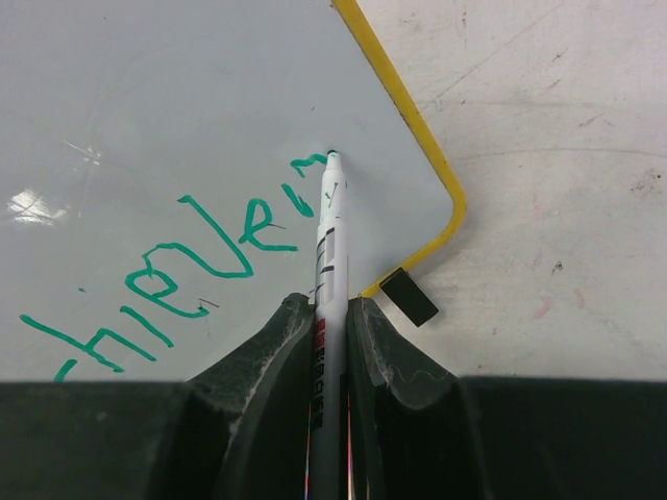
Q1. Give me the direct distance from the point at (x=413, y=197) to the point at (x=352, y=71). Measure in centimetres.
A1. 5.1 cm or so.

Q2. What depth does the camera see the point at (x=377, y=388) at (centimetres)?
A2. It's roughly 7.1 cm from the lens.

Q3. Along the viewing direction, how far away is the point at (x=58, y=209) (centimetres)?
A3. Around 13.1 cm.

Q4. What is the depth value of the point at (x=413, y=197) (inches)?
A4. I'd estimate 6.1 in.

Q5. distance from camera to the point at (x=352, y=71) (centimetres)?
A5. Roughly 12.1 cm from the viewpoint.

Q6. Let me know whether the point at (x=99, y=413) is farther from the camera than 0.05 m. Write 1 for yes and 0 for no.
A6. 0

